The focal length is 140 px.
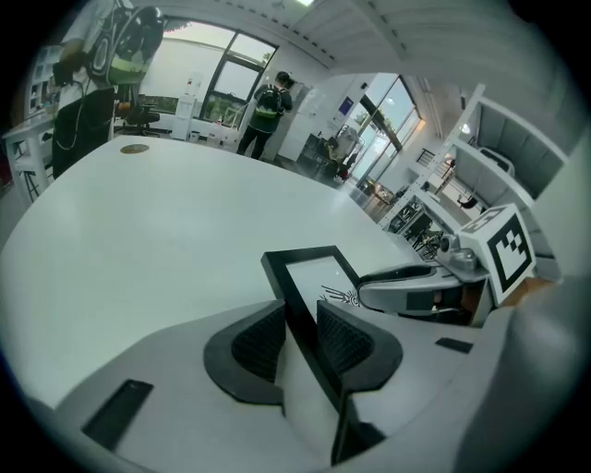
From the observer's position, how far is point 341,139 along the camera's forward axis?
353.2 centimetres

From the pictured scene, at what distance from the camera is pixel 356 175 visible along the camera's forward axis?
5.245 metres

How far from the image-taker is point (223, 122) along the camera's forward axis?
246.0cm

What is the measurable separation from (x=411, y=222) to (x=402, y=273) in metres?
1.461

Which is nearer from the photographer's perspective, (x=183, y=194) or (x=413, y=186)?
(x=183, y=194)

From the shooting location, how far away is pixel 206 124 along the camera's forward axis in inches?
82.05

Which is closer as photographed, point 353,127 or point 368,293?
point 368,293

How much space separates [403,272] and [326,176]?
159.52 inches

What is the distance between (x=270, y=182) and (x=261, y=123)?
2.341 metres

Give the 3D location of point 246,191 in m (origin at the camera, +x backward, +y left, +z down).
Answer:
(-0.219, 0.092, -0.074)

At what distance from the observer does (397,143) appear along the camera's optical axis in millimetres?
4587

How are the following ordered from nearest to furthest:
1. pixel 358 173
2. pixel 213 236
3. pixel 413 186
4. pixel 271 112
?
pixel 213 236 < pixel 413 186 < pixel 271 112 < pixel 358 173

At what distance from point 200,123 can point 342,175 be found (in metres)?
4.192

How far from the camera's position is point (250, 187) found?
0.769ft

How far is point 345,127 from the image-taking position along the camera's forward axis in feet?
11.017

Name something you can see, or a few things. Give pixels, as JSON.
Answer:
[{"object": "dark spiky drawing", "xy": [343, 297]}]

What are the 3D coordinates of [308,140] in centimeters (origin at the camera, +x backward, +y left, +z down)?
(-312.9, -20.0, -240.0)

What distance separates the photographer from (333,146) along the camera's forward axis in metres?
3.612
